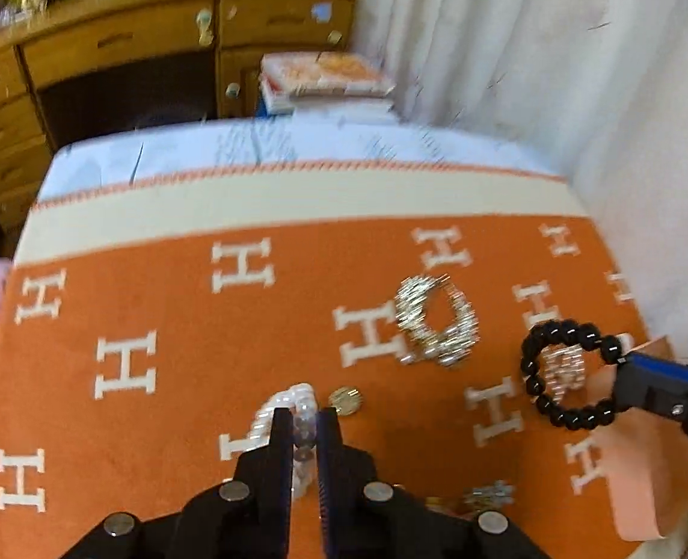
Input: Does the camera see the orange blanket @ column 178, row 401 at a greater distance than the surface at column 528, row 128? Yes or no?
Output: no
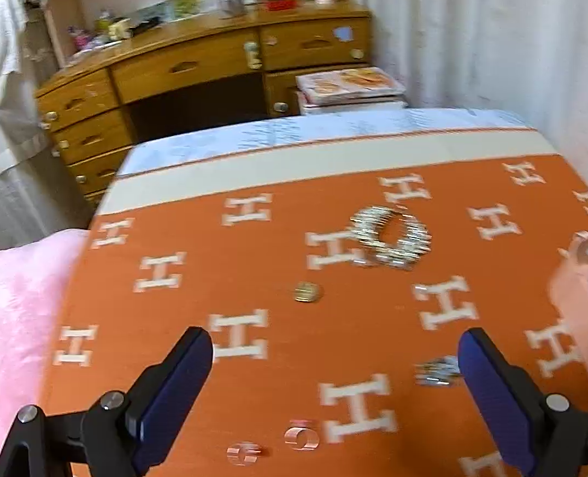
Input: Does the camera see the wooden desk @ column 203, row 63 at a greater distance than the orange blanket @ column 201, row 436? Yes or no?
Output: yes
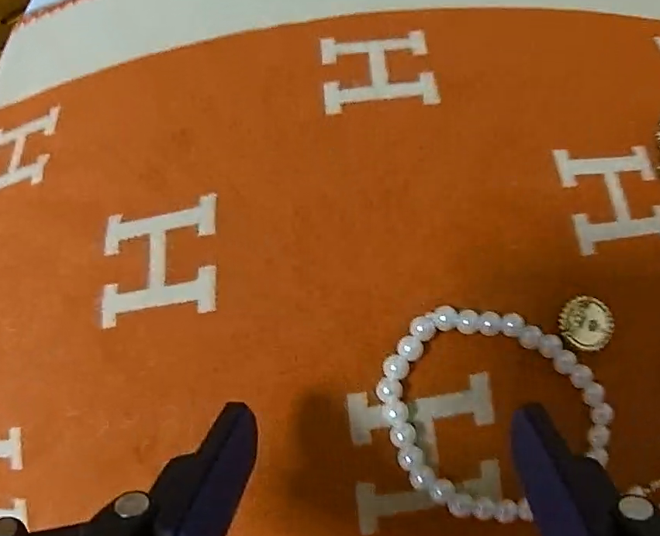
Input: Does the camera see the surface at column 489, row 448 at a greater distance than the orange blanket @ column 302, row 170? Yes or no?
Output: no
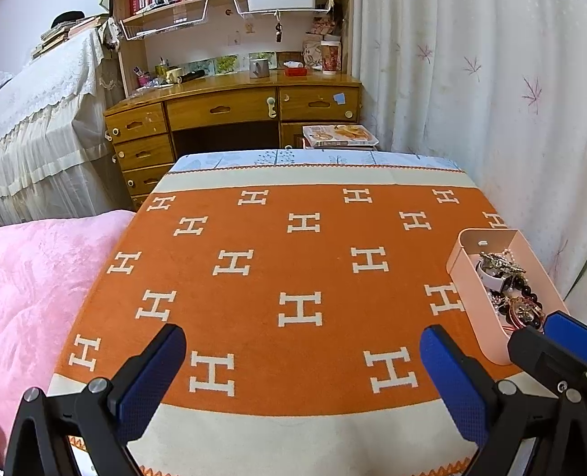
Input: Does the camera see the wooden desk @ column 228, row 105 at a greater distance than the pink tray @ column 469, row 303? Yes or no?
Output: yes
